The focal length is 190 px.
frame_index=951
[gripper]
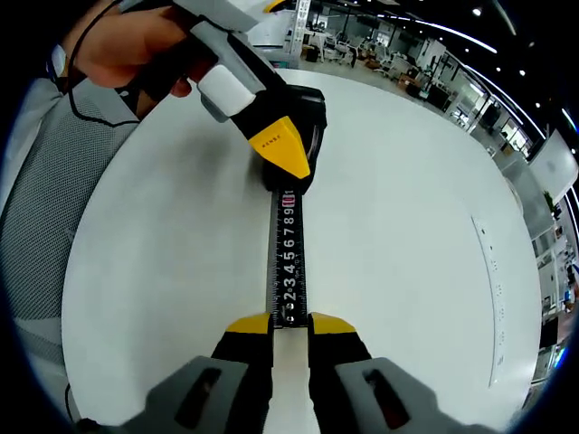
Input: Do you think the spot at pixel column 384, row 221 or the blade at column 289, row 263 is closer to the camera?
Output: blade at column 289, row 263
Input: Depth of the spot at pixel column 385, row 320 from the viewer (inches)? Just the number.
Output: 5.3
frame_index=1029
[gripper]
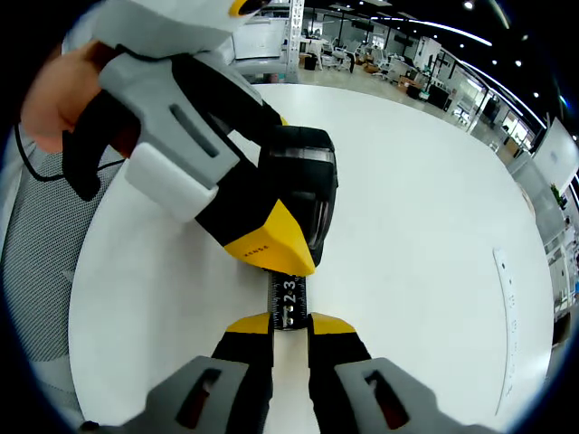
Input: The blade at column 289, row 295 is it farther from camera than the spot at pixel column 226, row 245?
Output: yes
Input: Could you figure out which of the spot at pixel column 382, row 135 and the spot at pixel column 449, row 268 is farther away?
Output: spot at pixel column 382, row 135
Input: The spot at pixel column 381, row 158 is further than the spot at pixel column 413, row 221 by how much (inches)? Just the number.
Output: 2.1
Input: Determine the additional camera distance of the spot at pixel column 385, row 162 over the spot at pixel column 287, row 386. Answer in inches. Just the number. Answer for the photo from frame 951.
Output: 5.1
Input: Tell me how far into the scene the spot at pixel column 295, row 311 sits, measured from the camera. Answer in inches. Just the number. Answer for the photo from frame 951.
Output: 4.5
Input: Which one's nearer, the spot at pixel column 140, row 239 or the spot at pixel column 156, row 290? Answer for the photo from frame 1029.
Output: spot at pixel column 156, row 290
